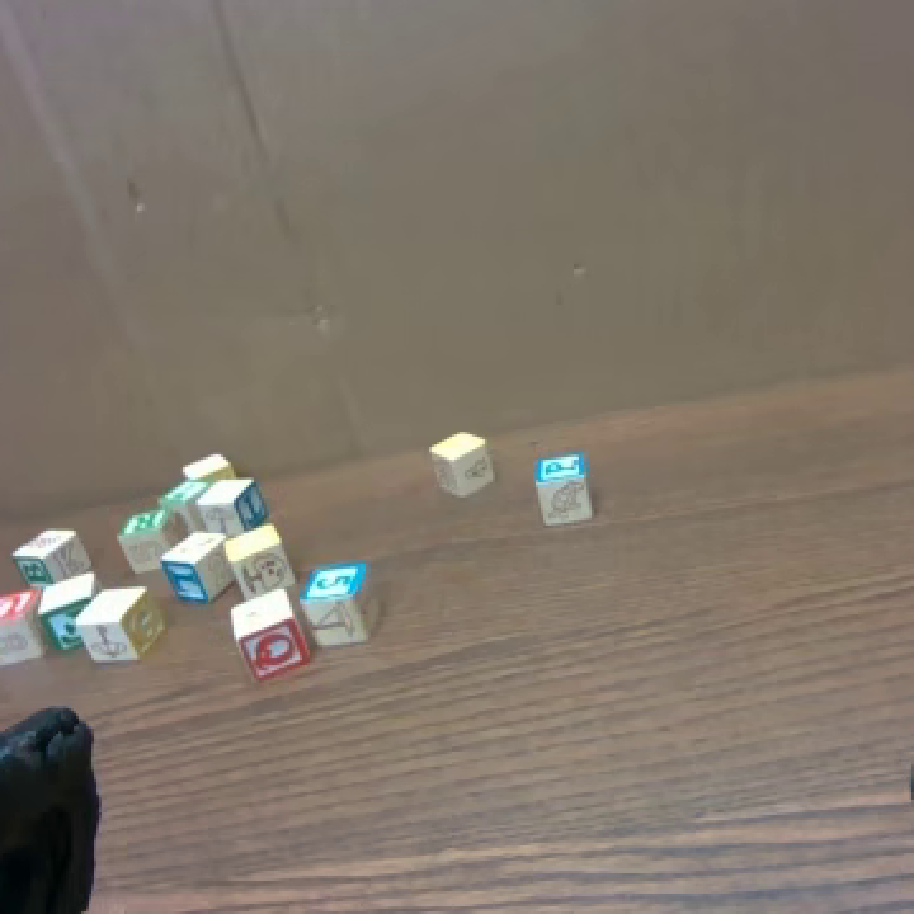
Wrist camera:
The remaining forward travel before the fingers are even with the white block located at (564,470) is 36.2 cm.
Compared with the fingertips, the white block located at (564,470) sits off to the side by 2.0 cm to the right.
In this image, the cream-white cube located at (463,465) sits on the gripper's left.
Looking down the gripper's axis, the fingertips are behind the cream-white cube located at (463,465) by 41.6 cm.
